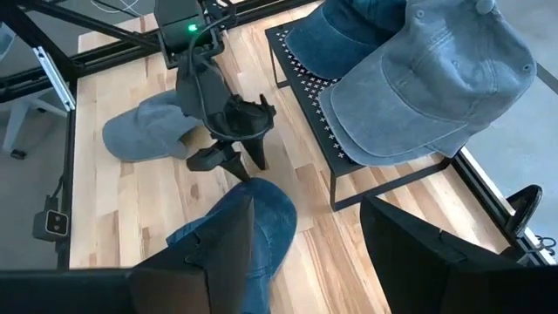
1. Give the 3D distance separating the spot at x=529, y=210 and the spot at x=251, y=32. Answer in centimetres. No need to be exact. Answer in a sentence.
The straight-line distance between the spot at x=529, y=210 and the spot at x=251, y=32 is 71 centimetres.
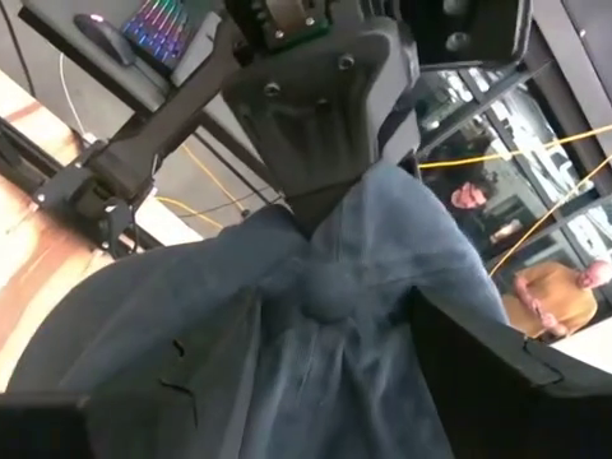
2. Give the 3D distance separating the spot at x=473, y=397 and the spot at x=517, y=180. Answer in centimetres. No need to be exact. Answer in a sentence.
The straight-line distance between the spot at x=473, y=397 and the spot at x=517, y=180 is 403 centimetres.
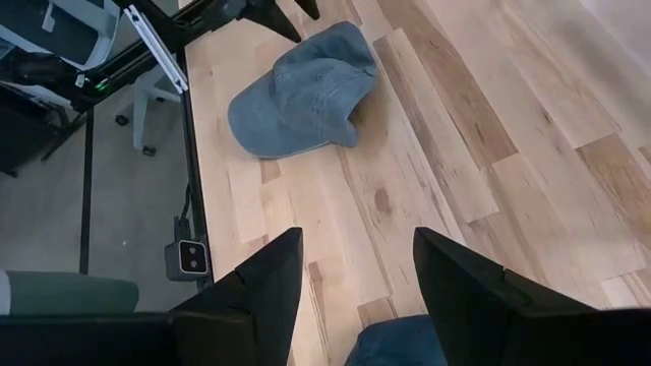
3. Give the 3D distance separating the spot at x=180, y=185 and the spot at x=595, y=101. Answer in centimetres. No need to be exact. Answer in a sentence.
The straight-line distance between the spot at x=180, y=185 and the spot at x=595, y=101 is 178 centimetres.
